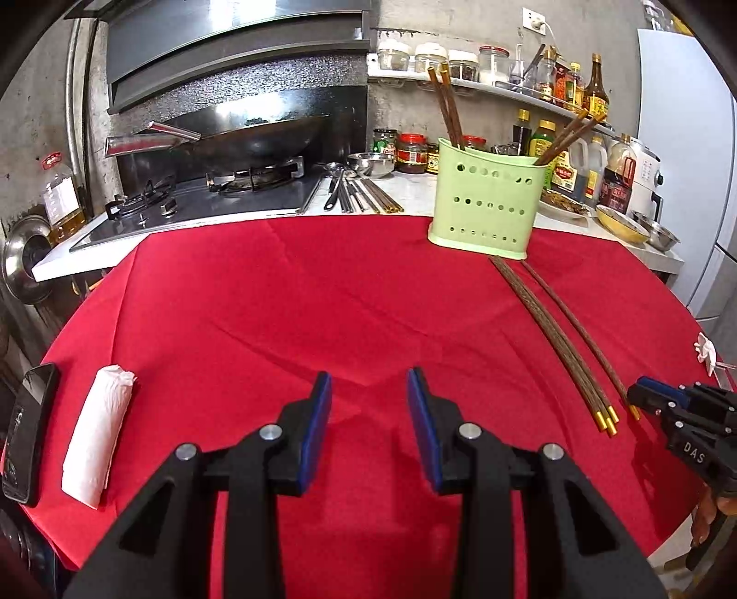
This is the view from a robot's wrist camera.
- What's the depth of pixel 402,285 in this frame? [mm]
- 285 millimeters or so.
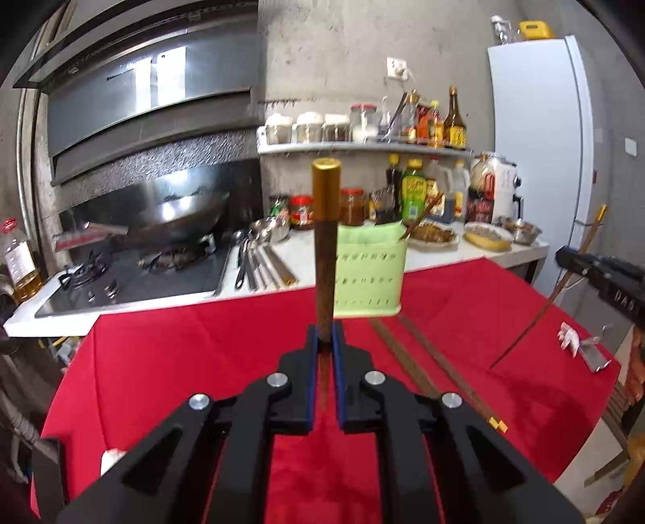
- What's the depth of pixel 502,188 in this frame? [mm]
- 755 millimeters or so.
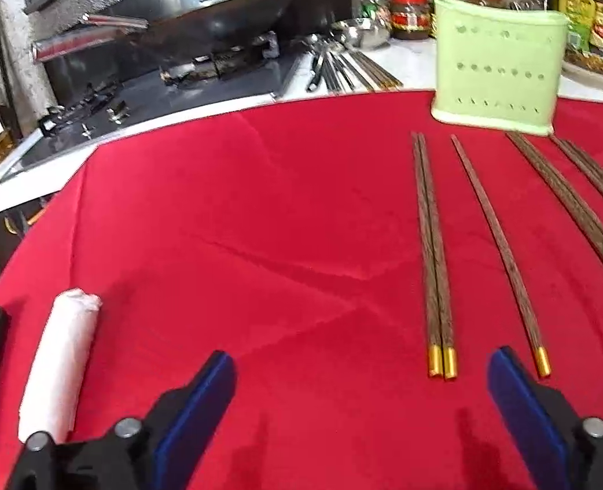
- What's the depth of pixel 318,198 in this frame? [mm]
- 282 millimeters or so.
